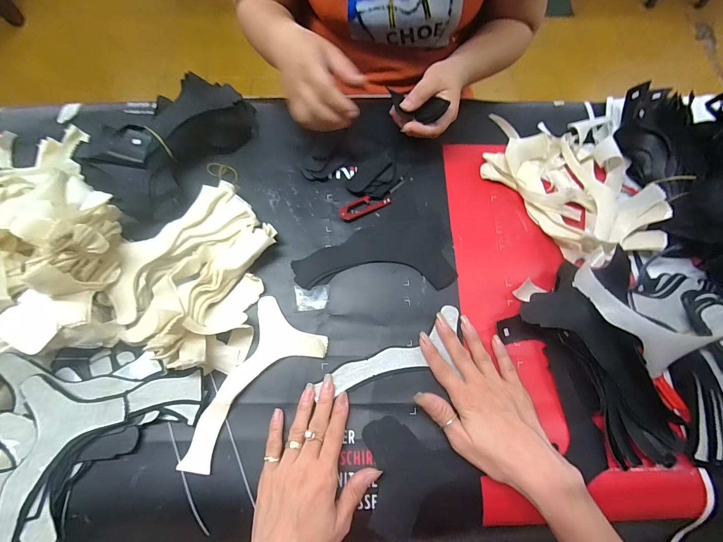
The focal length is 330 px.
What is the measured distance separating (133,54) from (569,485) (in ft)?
6.336

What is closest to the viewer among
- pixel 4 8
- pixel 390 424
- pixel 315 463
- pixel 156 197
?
pixel 315 463

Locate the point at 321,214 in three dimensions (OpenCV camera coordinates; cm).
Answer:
(-5.1, -7.3, 41.9)

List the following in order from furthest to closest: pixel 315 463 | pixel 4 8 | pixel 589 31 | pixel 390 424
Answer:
pixel 589 31
pixel 4 8
pixel 390 424
pixel 315 463

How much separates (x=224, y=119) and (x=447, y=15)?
1.061 ft

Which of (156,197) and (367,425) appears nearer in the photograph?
(367,425)

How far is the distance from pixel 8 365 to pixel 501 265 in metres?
0.524

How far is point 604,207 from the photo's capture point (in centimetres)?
40.9

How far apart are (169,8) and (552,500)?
2088 millimetres

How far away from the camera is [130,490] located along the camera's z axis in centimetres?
31.4

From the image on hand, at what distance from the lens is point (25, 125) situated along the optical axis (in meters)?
0.436

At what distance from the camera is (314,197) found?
425mm

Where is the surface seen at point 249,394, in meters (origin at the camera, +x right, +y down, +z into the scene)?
(-0.120, 0.132, 0.348)

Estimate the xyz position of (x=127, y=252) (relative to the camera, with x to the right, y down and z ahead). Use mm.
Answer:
(-258, -21, 360)

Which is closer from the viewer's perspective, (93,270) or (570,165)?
(93,270)

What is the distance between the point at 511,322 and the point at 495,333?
1.08 inches

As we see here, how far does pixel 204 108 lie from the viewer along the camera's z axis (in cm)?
40.3

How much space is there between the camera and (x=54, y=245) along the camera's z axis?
292mm

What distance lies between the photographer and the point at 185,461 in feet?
1.046

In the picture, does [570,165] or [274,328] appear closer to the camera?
[274,328]

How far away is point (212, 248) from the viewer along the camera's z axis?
376 mm

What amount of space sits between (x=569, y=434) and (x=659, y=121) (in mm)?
405

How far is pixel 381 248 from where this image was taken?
1.317 feet
